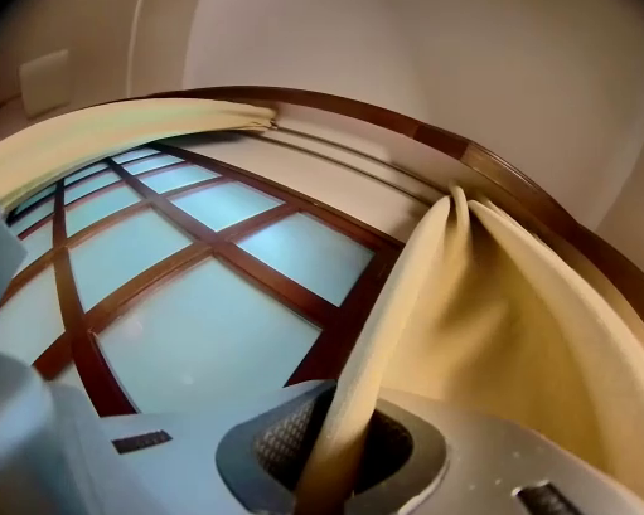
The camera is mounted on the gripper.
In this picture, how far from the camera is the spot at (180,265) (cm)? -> That's 27.6 centimeters.
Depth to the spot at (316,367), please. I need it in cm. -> I'd estimate 19.8 centimeters.
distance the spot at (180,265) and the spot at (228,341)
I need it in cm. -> About 16.4 centimeters.
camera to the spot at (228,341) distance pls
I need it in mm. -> The depth is 204 millimeters.
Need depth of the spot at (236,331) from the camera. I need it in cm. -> I'd say 21.6 centimeters.
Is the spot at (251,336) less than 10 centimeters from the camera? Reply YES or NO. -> NO
